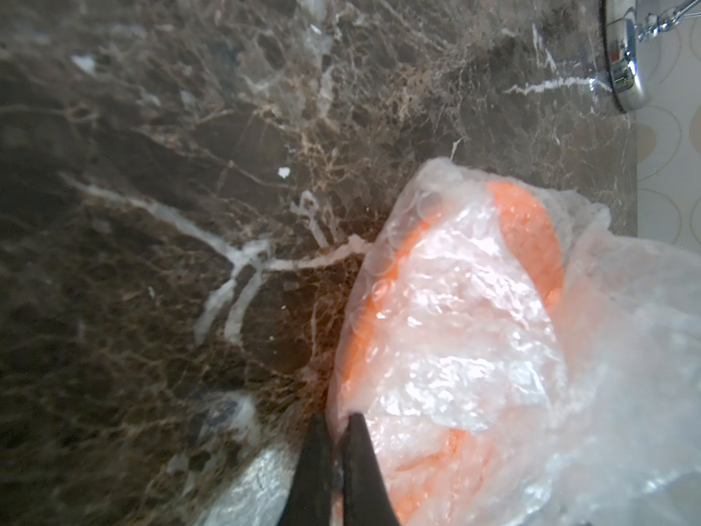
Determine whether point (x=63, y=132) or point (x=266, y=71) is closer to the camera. point (x=63, y=132)
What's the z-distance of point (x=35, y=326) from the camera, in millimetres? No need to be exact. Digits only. 62
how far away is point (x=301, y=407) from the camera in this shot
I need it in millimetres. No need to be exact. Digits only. 104
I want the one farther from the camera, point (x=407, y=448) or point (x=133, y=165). point (x=407, y=448)
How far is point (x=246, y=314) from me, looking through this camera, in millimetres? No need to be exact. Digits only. 92
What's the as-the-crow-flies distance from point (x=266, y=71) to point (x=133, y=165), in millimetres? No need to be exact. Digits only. 51
